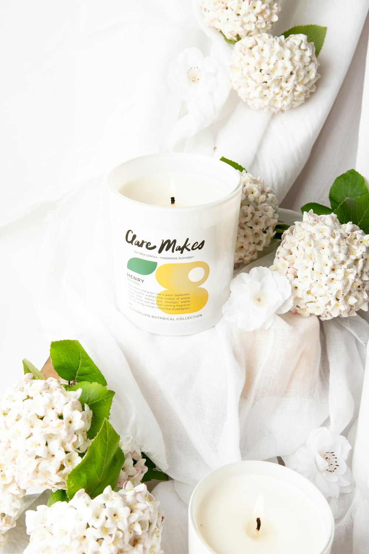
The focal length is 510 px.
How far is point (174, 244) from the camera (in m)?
0.515
